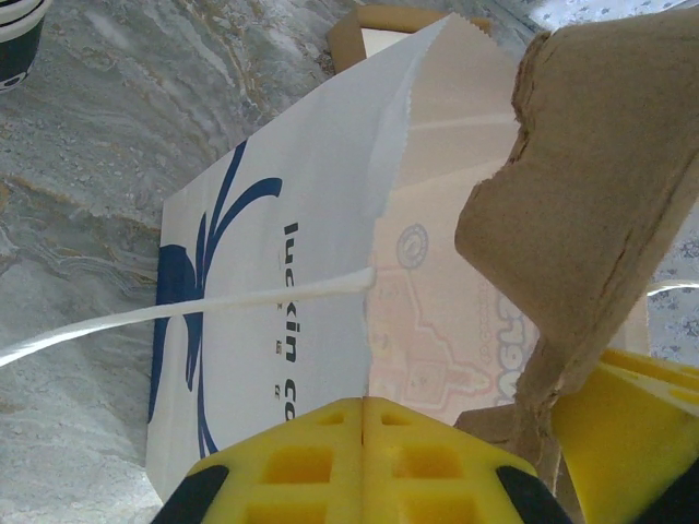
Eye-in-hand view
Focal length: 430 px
Which has the lower depth value, pixel (x=579, y=414) or pixel (x=110, y=503)?
[A] pixel (x=579, y=414) [B] pixel (x=110, y=503)
A
What is the distance between the camera and pixel (x=76, y=86)?
[A] 0.080m [B] 0.126m [C] 0.199m [D] 0.313m
D
distance from camera to pixel (x=158, y=366)?
[A] 0.166m [B] 0.304m
B
How far would I have to move to get from pixel (x=34, y=414) to pixel (x=97, y=407) in a straight line?
[A] 0.078m [B] 0.037m
B
please estimate depth for pixel (x=34, y=414)
[A] 0.286m [B] 0.059m [C] 0.027m [D] 0.130m
A
Camera distance of pixel (x=97, y=407)?
[A] 0.206m [B] 0.308m
B
Distance of pixel (x=24, y=183) from the lens?
[A] 0.291m [B] 0.446m
A
